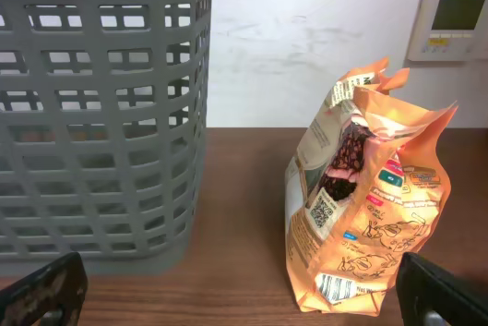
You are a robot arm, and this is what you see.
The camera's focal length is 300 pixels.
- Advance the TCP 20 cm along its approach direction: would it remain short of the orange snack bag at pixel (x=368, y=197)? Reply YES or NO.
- NO
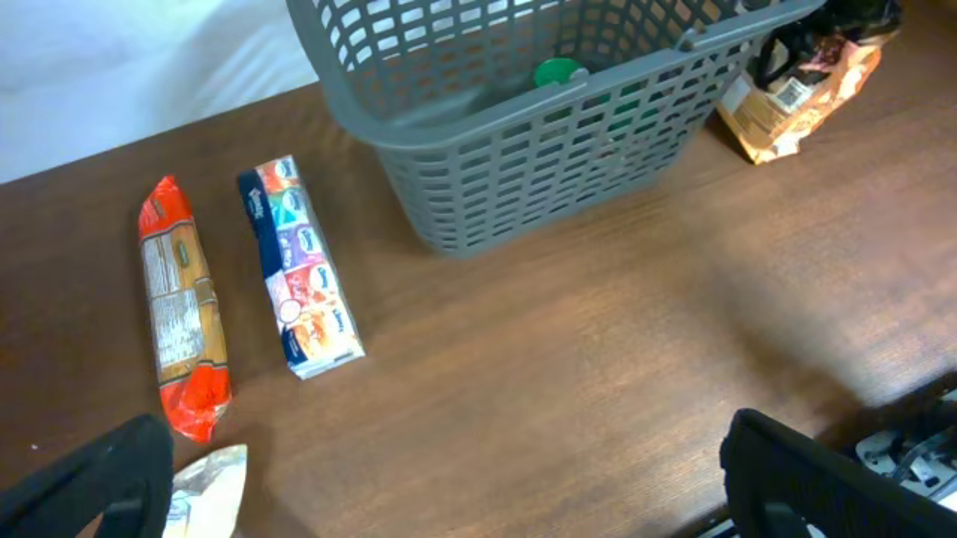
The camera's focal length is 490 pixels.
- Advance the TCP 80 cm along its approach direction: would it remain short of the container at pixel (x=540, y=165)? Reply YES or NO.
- NO
